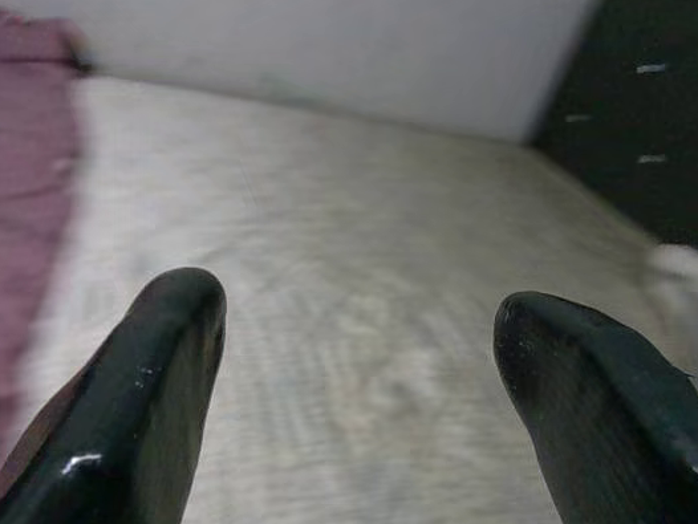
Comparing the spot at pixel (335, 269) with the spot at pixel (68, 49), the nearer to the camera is the spot at pixel (335, 269).
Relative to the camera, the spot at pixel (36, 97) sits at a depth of 36.2 inches.
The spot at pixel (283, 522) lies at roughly 18.6 inches from the camera.
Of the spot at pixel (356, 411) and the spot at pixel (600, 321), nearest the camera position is the spot at pixel (600, 321).
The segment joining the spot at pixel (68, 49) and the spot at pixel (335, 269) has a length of 28.9 inches.
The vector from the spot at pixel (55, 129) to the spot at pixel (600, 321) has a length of 37.8 inches.
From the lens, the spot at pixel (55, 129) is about 33.9 inches away.
